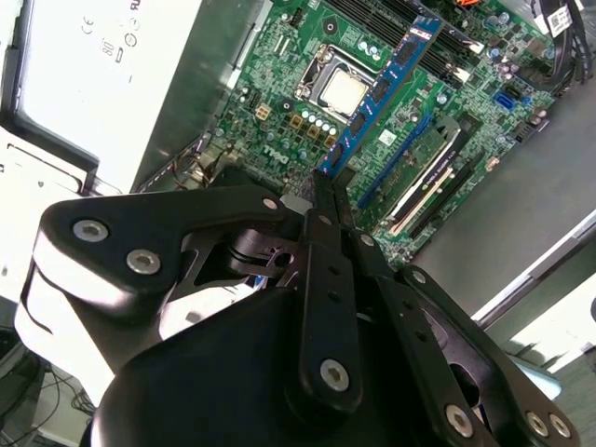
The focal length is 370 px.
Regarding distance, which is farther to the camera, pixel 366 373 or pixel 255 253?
pixel 255 253

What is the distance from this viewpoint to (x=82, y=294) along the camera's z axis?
2.74 inches

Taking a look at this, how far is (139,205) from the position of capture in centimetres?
8.6

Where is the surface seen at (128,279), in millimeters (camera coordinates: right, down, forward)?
(-31, 11, 68)

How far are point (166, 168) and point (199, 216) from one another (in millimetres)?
217

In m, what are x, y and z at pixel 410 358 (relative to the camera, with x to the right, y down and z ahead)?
(0.023, 0.028, 0.076)

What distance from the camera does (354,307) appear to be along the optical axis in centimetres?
8.3

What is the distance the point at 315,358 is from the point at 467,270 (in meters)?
0.272

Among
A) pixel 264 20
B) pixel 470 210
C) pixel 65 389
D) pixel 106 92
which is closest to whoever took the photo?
pixel 106 92

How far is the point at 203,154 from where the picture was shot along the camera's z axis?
0.342 m

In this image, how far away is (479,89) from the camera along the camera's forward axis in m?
0.313

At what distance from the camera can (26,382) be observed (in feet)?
6.280

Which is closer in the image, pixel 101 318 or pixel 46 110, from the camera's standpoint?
pixel 101 318

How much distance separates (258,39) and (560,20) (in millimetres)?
217

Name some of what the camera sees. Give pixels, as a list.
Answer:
- stick (386, 80)

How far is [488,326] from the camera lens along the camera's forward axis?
0.235 meters

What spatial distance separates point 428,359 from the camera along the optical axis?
3.02 inches
